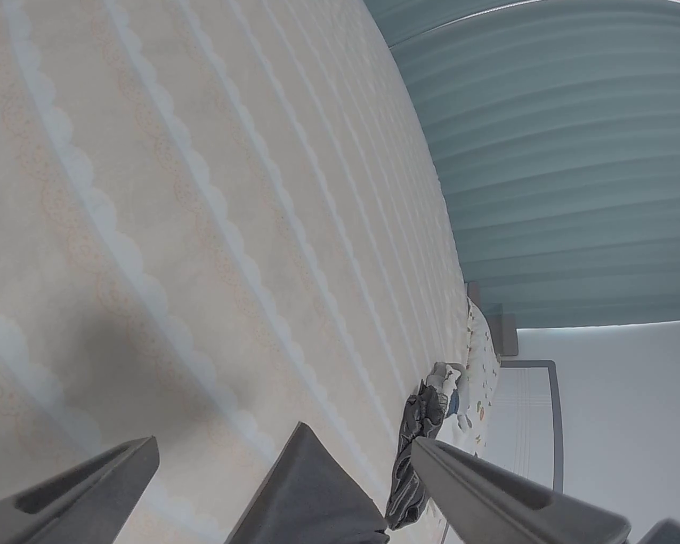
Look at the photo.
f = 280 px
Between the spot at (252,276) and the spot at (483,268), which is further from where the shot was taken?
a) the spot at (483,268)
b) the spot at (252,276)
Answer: a)
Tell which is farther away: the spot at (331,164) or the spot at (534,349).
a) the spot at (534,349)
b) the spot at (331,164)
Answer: a)
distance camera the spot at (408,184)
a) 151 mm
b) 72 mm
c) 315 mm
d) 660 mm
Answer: d)
